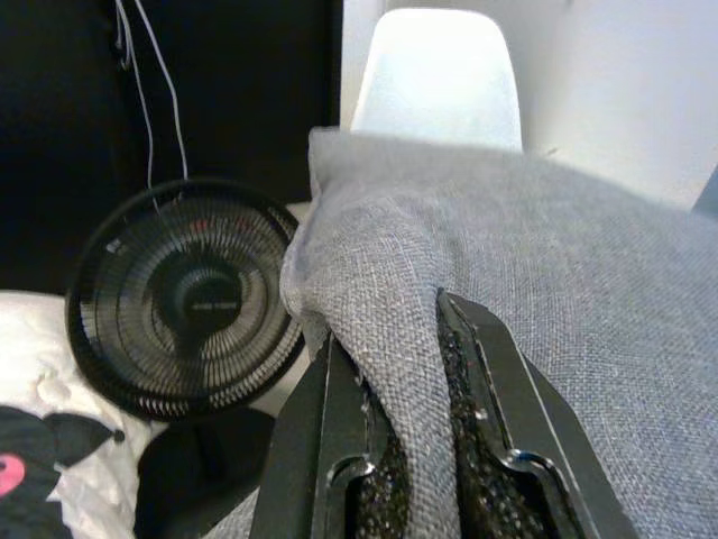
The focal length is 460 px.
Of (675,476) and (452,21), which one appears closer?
(675,476)

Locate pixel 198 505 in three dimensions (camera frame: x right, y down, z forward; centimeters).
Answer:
(-28.9, 41.8, 80.3)

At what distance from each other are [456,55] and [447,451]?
90.8cm

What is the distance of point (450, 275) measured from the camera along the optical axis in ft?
0.384

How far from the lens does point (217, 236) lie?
618 mm

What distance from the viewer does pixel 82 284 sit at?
1.747 feet

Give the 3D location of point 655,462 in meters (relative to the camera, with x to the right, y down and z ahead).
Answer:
(0.055, 0.037, 0.086)

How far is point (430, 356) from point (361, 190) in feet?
0.312

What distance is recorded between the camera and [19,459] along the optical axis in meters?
0.446

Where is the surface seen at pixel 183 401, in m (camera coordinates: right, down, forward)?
(-0.240, 0.179, 0.615)

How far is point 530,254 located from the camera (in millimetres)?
131

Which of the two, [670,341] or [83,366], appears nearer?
[670,341]

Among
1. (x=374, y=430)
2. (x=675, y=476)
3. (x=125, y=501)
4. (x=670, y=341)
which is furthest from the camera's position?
(x=125, y=501)

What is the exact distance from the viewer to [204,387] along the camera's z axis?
63.0 centimetres

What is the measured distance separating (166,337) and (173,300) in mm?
50

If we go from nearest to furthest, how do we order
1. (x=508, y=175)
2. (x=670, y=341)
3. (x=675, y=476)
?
(x=675, y=476)
(x=670, y=341)
(x=508, y=175)

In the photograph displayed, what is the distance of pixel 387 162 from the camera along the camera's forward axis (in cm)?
20.2

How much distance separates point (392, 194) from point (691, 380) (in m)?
0.087

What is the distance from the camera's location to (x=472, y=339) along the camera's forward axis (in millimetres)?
77

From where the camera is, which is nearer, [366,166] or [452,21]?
[366,166]

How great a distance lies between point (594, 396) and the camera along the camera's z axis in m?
0.096
